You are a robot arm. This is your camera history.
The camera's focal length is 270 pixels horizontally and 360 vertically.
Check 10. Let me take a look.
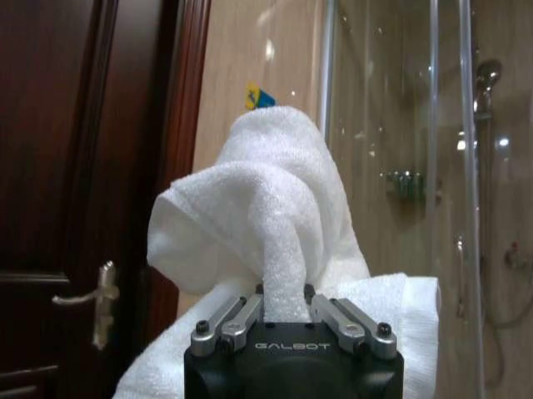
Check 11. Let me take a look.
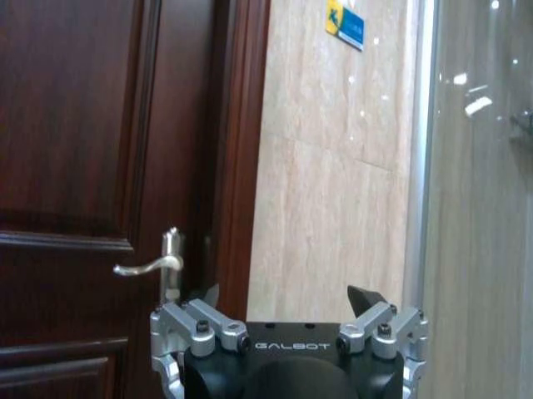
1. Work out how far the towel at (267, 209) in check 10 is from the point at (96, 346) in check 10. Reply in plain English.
The straight-line distance between the towel at (267, 209) in check 10 and the point at (96, 346) in check 10 is 57.9 cm.
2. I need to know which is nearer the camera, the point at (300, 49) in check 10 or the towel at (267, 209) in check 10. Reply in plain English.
Of the point at (300, 49) in check 10 and the towel at (267, 209) in check 10, nearest the camera position is the towel at (267, 209) in check 10.
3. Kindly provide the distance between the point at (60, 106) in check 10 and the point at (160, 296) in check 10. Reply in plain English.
The segment joining the point at (60, 106) in check 10 and the point at (160, 296) in check 10 has a length of 35.5 cm.
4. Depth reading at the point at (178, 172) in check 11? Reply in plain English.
Looking through the camera, the point at (178, 172) in check 11 is about 52.3 cm away.
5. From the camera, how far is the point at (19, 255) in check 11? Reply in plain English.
The point at (19, 255) in check 11 sits 41.6 cm from the camera.
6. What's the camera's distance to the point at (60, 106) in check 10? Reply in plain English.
From where the picture was taken, the point at (60, 106) in check 10 is about 55.4 cm away.
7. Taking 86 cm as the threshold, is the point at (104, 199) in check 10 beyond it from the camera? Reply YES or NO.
NO.
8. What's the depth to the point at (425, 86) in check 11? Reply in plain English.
Looking through the camera, the point at (425, 86) in check 11 is about 73.1 cm away.
